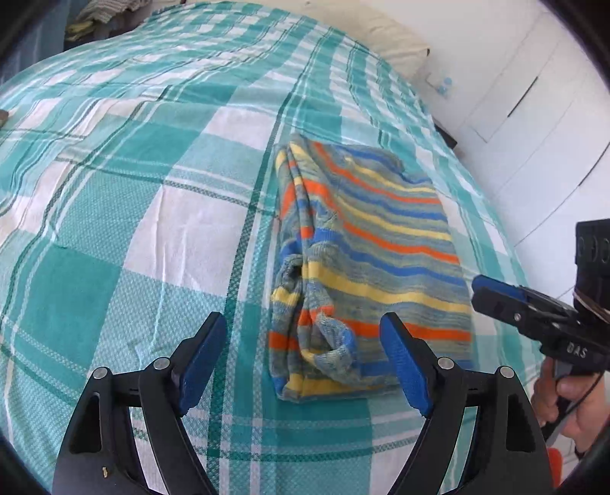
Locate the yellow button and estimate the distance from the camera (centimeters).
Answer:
no yellow button visible
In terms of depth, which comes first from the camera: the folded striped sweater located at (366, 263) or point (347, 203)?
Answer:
the folded striped sweater located at (366, 263)
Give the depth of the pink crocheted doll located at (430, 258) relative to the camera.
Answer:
not visible
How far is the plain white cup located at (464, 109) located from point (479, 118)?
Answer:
not found
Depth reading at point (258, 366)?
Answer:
11.9 cm
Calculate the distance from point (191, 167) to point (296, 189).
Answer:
9.3 cm
